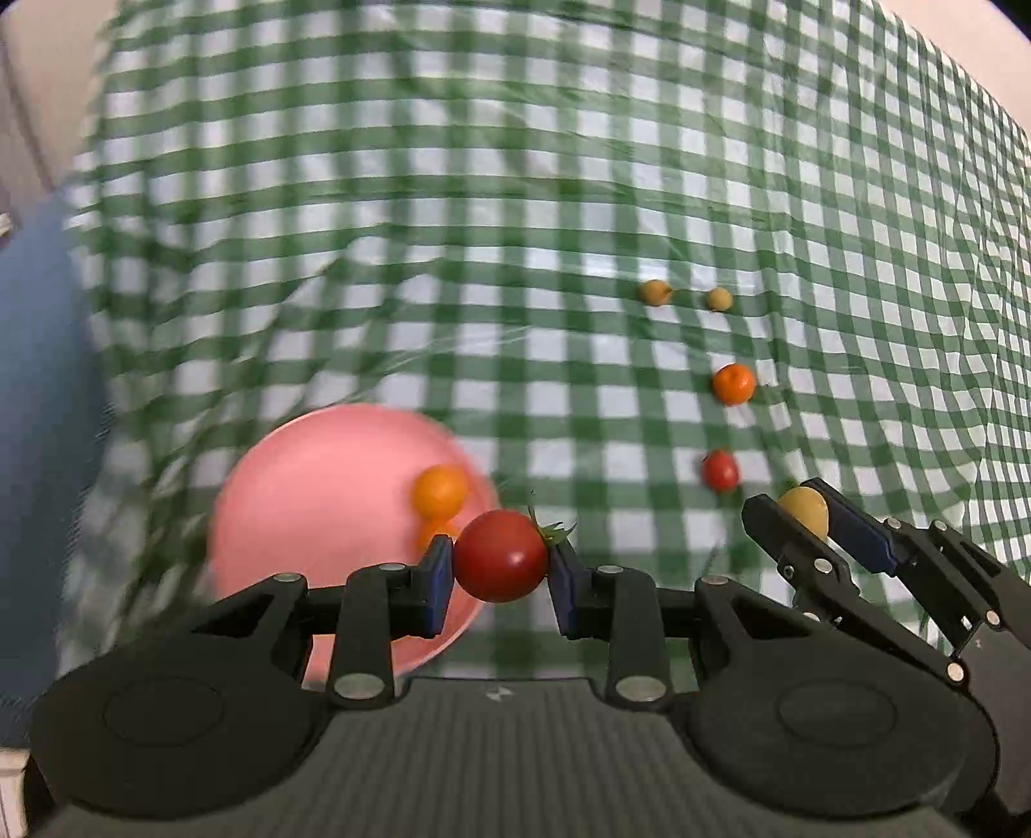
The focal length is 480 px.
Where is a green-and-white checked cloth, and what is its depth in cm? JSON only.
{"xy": [424, 207], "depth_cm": 47.5}
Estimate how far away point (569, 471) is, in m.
0.367
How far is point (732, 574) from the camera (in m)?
0.319
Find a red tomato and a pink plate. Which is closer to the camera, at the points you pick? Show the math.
Red tomato: pixel (499, 559), depth ~ 13.3 cm
Pink plate: pixel (316, 501), depth ~ 32.6 cm
Comparison: 13.3 < 32.6
Closer: red tomato
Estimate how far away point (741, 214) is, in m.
0.480
